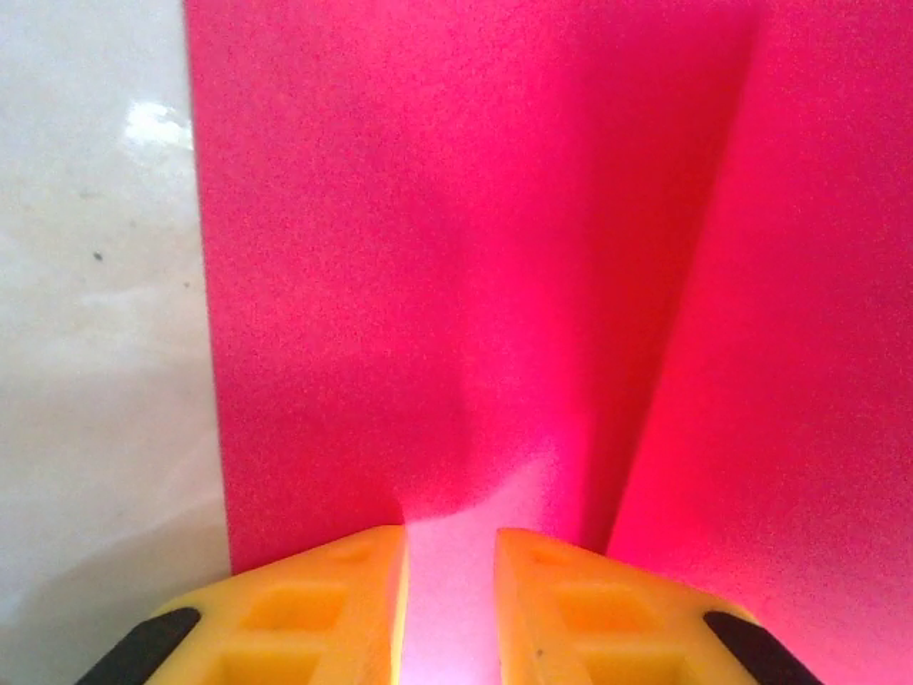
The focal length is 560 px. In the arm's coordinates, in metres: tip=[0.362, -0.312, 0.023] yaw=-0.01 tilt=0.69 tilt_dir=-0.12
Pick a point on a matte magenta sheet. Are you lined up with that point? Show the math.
Matte magenta sheet: at (480, 210)
Going straight down, the gripper lands at: (452, 552)
Error right in the picture ~ 0.005 m
Error up in the picture ~ 0.056 m
Picture right, in the arm's axes = (cos(yaw), sin(yaw)) = (cos(-0.01), sin(-0.01)) = (1.000, -0.010)
Picture up, in the arm's axes = (-sin(yaw), cos(yaw)) = (0.010, 1.000)
Move = error right * picture right + error up * picture up = 0.005 * (1.000, -0.010) + 0.056 * (0.010, 1.000) = (0.006, 0.056) m
Goal = tip + move = (0.362, -0.312) + (0.006, 0.056) = (0.368, -0.256) m
Distance to move = sqrt(0.006**2 + 0.056**2) = 0.056 m
Lined up (within 0.02 m)? 0.056 >= 0.02, so no
